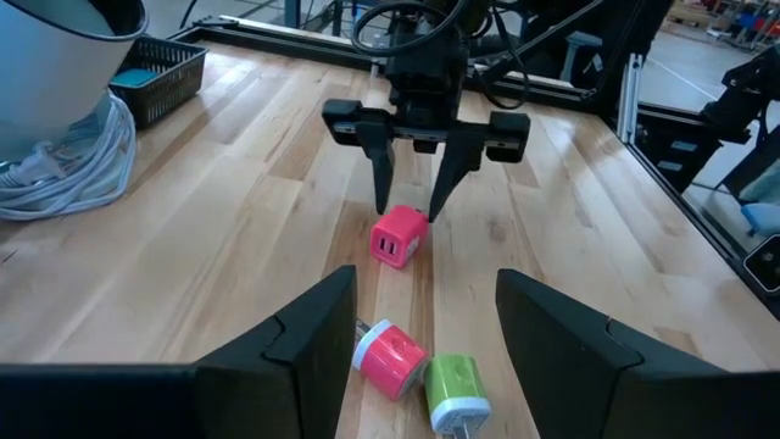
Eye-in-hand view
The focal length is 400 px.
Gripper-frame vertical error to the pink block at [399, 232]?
6.3 cm down.
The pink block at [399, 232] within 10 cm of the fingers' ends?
No.
